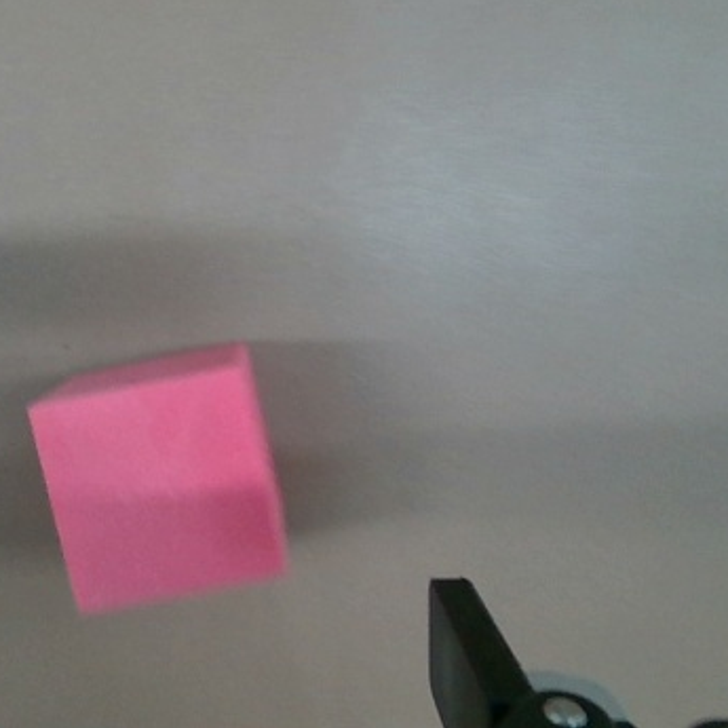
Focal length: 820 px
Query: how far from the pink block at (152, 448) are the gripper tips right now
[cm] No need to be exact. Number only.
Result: 6
